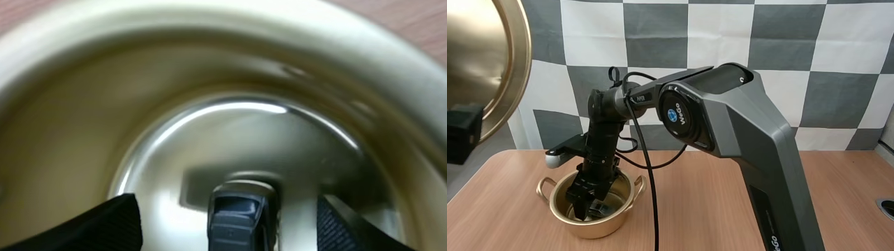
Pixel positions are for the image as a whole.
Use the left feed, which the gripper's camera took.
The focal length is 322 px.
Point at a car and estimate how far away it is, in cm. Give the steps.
Location: (239, 249)
Edges: (208, 248), (274, 247)
Span in pixels = √((274 − 208)² + (248 − 247)²) = 66 px
True span ≈ 2.5 cm
Depth = focal length × true span / span in pixels = 322 × 2.5 / 66 = 12.2 cm
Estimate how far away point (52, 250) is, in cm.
7.1
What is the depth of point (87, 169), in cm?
12.9
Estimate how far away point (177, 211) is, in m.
0.140
